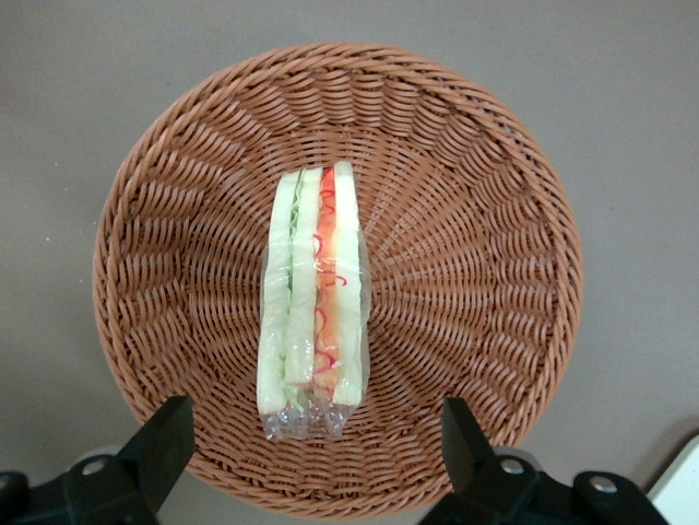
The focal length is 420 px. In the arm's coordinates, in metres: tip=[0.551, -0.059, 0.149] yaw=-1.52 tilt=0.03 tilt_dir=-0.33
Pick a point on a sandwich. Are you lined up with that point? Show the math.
Sandwich: pixel (314, 300)
Where the gripper would land: (323, 380)
Error right in the picture: about -0.005 m
Error up in the picture: about 0.030 m
Picture right, in the arm's axes = (cos(yaw), sin(yaw)) = (cos(-1.52), sin(-1.52)) = (0.051, -0.999)
Picture up, in the arm's axes = (-sin(yaw), cos(yaw)) = (0.999, 0.051)
Move = error right * picture right + error up * picture up = -0.005 * (0.051, -0.999) + 0.030 * (0.999, 0.051) = (0.030, 0.007) m
New position = tip + move = (0.551, -0.059) + (0.030, 0.007) = (0.581, -0.052) m
Length of the move = sqrt(0.030^2 + 0.007^2) = 0.031 m
Lined up (within 0.02 m)? 0.031 >= 0.02, so no
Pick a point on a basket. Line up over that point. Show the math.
Basket: pixel (459, 273)
Where the gripper would land: (323, 380)
Error right in the picture: about 0.088 m
Error up in the picture: about 0.030 m
Picture right, in the arm's axes = (cos(yaw), sin(yaw)) = (cos(-1.52), sin(-1.52)) = (0.051, -0.999)
Picture up, in the arm's axes = (-sin(yaw), cos(yaw)) = (0.999, 0.051)
Move = error right * picture right + error up * picture up = 0.088 * (0.051, -0.999) + 0.030 * (0.999, 0.051) = (0.034, -0.086) m
New position = tip + move = (0.551, -0.059) + (0.034, -0.086) = (0.585, -0.145) m
Length of the move = sqrt(0.034^2 + (-0.086)^2) = 0.092 m
Lined up before moving (within 0.02 m)? 0.092 >= 0.02, so no
